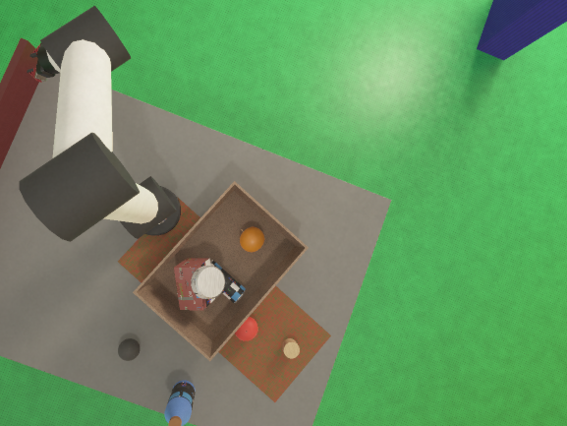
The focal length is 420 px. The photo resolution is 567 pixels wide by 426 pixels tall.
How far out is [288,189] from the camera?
1.28 m

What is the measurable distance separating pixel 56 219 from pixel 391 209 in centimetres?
167.8

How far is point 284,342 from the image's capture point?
1.24m

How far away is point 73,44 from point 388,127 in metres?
1.58

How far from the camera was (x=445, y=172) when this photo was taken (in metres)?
2.06

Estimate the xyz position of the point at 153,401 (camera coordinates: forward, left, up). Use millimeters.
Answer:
(1201, 372, -539)

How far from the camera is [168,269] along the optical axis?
3.997ft

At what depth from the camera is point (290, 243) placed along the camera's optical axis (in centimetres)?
127.0

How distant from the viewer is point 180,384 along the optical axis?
3.886ft

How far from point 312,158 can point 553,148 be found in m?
1.21

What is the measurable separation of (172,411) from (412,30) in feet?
6.39

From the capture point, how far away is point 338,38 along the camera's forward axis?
79.62 inches

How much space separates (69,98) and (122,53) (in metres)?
0.18

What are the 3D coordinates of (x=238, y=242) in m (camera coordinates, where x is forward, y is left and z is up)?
(1.249, 0.135, -0.087)

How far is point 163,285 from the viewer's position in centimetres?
121.4

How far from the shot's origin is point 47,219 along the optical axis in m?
0.55

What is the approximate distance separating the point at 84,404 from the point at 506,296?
198.6 cm

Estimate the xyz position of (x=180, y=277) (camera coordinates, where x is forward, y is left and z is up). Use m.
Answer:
(1.115, 0.276, -0.172)
